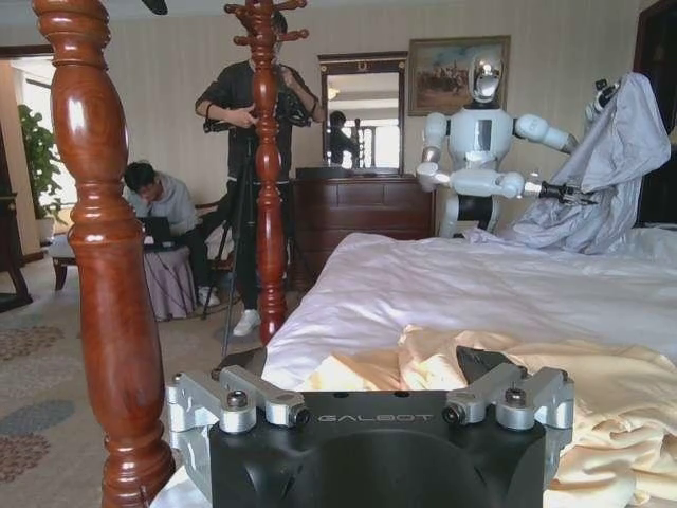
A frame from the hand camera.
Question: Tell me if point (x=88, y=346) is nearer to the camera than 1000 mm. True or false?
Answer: true

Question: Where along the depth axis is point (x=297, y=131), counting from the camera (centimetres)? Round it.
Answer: I'd estimate 366 cm.

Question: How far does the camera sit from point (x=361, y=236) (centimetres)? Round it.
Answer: Maybe 180 cm.

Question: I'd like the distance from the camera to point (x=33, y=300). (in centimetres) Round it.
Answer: I'd estimate 314 cm.

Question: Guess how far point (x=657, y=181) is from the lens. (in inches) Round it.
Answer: Depth: 130 in.

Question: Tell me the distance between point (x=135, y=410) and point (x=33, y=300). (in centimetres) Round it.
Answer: 329 cm

